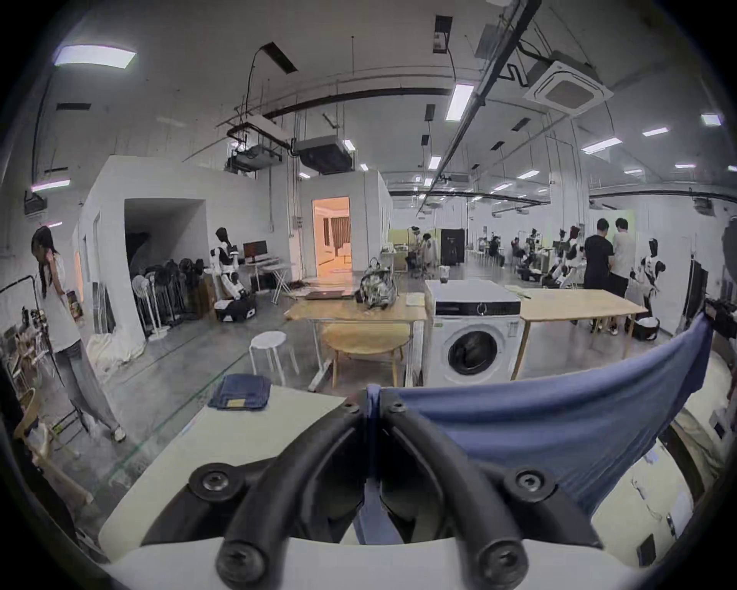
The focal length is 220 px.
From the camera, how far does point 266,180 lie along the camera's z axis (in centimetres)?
520.8

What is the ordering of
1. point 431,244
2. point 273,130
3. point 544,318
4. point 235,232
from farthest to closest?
1. point 431,244
2. point 235,232
3. point 273,130
4. point 544,318

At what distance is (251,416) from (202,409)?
0.833ft

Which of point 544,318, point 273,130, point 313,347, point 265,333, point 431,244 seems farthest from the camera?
point 431,244

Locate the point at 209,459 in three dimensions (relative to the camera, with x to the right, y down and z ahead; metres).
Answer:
(-0.548, 0.561, 0.473)

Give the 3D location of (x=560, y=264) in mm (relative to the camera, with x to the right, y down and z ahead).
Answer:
(4268, -693, 3615)

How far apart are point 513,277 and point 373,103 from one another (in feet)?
21.34

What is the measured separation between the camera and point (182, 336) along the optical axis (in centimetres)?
267.2

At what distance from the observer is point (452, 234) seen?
7.25 metres

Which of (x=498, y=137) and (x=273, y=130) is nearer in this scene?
(x=273, y=130)

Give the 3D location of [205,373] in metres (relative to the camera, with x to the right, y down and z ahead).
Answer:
(-1.802, 0.859, 1.874)

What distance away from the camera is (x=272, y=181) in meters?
5.23

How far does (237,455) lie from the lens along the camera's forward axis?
52.4 centimetres

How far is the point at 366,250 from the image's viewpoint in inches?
243.62

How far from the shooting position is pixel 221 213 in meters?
4.05

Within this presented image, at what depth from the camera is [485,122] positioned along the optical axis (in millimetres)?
5035

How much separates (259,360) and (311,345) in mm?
647

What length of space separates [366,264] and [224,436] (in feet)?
19.32

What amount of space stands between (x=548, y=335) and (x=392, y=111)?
22.826ft

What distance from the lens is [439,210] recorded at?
7.34m

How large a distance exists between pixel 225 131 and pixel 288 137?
79.92 inches
